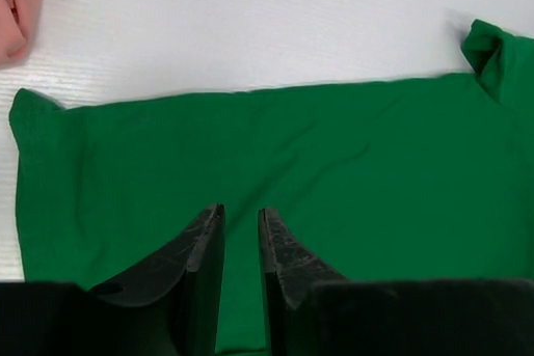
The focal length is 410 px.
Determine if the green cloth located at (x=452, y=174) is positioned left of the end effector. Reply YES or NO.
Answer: NO
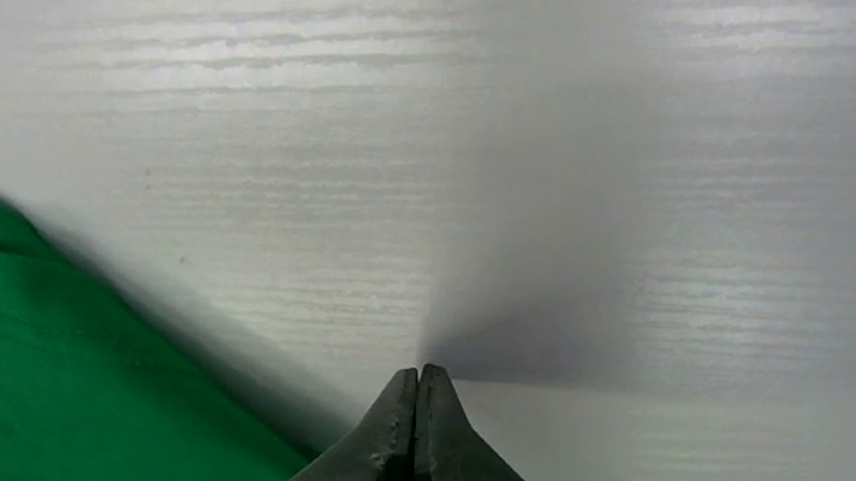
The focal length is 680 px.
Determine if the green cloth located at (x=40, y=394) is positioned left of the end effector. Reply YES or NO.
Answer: YES
